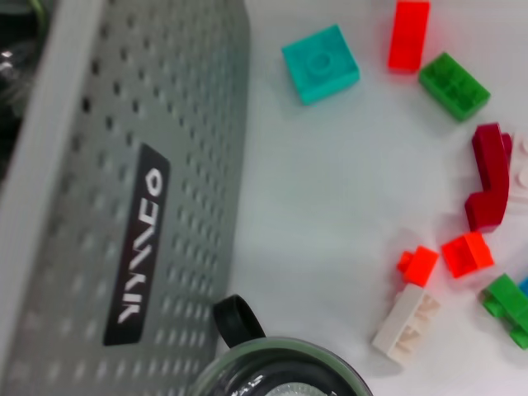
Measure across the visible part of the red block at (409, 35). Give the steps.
Actual span ~ 1.6 cm
Endpoints: (392, 33), (425, 38)
Span in pixels = sqrt((425 - 392)**2 + (38 - 33)**2) = 33 px
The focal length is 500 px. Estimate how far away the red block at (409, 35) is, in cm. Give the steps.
Depth = focal length * actual span / span in pixels = 500 * 1.6 / 33 = 24.2 cm
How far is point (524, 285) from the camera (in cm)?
20.8
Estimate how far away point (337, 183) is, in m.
0.25
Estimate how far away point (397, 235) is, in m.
0.23
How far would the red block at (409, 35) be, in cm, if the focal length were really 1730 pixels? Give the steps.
Depth = focal length * actual span / span in pixels = 1730 * 1.6 / 33 = 83.9 cm
